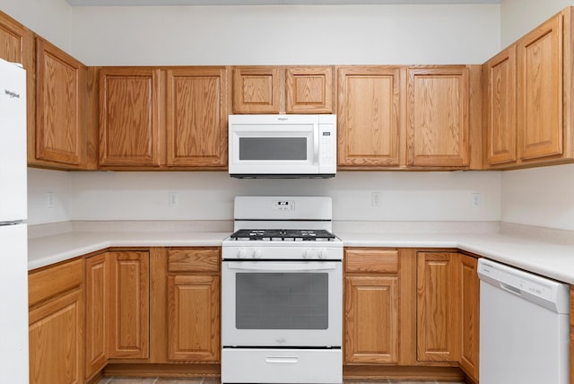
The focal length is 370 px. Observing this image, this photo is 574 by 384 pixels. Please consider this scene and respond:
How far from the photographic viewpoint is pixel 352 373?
2.46m

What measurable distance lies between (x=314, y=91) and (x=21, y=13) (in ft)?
6.46

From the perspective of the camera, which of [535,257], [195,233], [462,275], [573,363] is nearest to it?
[573,363]

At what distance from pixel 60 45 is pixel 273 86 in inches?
65.9

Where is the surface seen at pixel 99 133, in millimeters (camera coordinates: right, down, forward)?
(-1317, -412, 2625)

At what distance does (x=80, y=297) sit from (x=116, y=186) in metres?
1.13

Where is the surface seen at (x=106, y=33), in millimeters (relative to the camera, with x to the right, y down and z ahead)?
(-1428, -1251, 2961)

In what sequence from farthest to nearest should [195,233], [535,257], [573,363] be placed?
[195,233] → [535,257] → [573,363]

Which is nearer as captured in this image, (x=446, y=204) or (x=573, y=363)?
(x=573, y=363)

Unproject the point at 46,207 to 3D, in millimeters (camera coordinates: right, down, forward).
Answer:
(-1697, 111, 2641)

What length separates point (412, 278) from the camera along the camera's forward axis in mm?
2369

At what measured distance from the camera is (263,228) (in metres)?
2.81

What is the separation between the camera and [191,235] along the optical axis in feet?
8.77

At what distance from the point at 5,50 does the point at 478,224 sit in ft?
10.5

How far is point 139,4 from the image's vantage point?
292 cm

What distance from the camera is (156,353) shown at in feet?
7.80

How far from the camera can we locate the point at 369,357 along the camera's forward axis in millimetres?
2363

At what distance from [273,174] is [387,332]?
1256 millimetres

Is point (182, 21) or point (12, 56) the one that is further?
point (182, 21)

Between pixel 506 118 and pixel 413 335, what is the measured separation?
4.81ft

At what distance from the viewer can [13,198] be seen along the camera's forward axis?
4.04 ft

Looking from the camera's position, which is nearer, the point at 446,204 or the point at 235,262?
the point at 235,262

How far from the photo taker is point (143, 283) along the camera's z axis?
237cm
